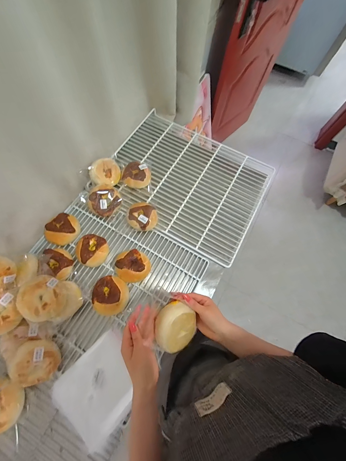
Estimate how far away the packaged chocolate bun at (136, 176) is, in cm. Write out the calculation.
Endpoints: (121, 176), (151, 175)
True span ≈ 11.4 cm
Span in pixels = √((151 - 121)² + (176 - 175)²) = 30 px
Focal length ≈ 200 px
Distance = focal length × true span / span in pixels = 200 × 11.4 / 30 = 76.0 cm
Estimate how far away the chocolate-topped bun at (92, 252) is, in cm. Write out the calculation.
Endpoints: (75, 250), (109, 250)
True span ≈ 11.1 cm
Span in pixels = 109 - 75 = 34 px
Distance = focal length × true span / span in pixels = 200 × 11.1 / 34 = 65.3 cm
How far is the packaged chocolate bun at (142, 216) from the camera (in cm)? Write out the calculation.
Endpoints: (127, 216), (157, 217)
True span ≈ 10.9 cm
Span in pixels = √((157 - 127)² + (217 - 216)²) = 30 px
Distance = focal length × true span / span in pixels = 200 × 10.9 / 30 = 72.7 cm
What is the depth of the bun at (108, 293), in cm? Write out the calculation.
Endpoints: (110, 275), (110, 316)
True span ≈ 12.5 cm
Span in pixels = 316 - 275 = 41 px
Distance = focal length × true span / span in pixels = 200 × 12.5 / 41 = 61.0 cm
